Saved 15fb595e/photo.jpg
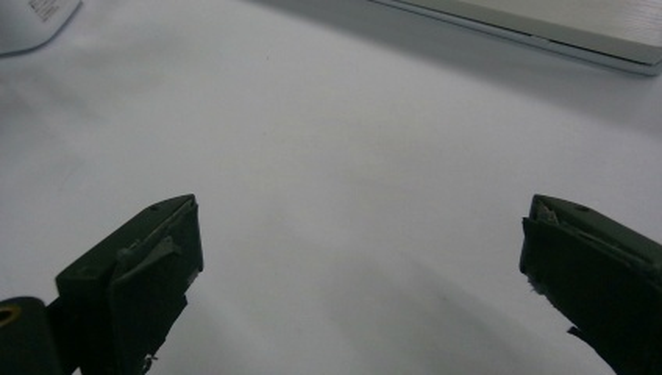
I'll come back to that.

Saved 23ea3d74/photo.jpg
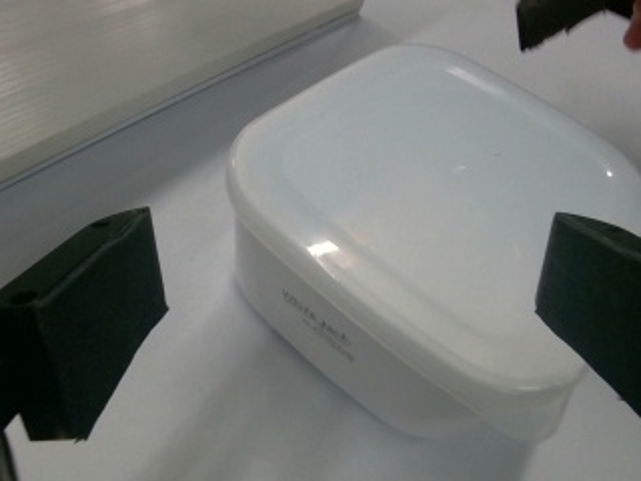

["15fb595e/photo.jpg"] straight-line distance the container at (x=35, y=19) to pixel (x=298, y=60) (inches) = 9.7
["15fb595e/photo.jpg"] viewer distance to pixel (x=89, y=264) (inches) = 2.4
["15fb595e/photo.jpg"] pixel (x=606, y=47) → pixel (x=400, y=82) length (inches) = 4.2
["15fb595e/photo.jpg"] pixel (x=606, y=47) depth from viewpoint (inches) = 7.0
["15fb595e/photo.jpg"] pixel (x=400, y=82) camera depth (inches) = 8.0
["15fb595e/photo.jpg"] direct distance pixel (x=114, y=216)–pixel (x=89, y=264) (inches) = 5.3
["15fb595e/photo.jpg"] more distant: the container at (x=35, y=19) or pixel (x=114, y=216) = container at (x=35, y=19)
